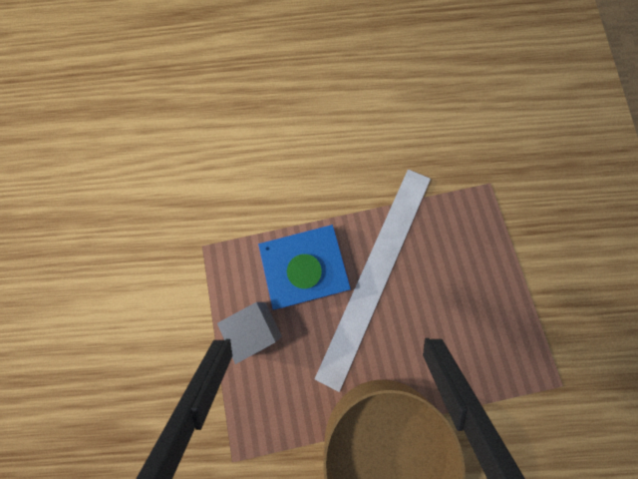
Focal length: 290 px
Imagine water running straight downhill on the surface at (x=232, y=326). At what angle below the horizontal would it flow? 0 deg
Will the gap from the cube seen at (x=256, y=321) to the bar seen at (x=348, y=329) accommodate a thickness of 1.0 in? Yes
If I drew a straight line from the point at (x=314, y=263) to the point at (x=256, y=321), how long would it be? 3.5 in
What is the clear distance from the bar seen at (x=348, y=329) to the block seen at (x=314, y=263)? 0.2 in
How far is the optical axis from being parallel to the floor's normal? 12 deg
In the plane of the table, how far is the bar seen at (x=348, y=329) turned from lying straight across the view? 65 deg
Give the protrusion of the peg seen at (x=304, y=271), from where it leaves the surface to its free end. 0.3 in
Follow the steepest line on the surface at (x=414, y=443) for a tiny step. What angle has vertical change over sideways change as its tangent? 0 deg
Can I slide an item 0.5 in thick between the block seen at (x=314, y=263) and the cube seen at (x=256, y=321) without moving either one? No
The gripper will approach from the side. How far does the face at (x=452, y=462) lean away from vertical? 1 deg
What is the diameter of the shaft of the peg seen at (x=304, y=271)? 1.6 in
